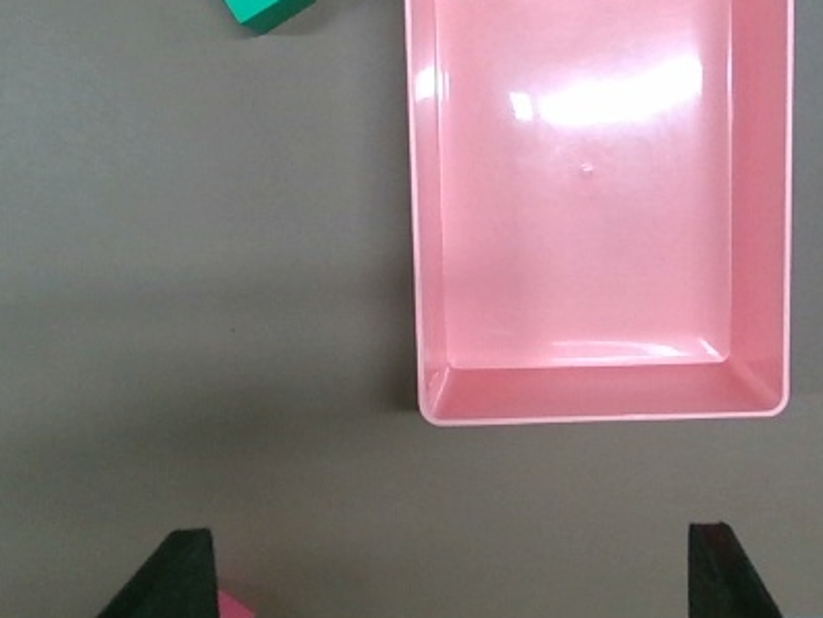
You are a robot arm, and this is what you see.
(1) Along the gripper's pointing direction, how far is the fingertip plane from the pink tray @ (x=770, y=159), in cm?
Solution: 38.3
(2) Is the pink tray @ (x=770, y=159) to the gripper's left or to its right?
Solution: right
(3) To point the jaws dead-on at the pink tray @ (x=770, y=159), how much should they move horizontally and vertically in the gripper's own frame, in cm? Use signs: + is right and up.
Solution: (19.1, 7.3)
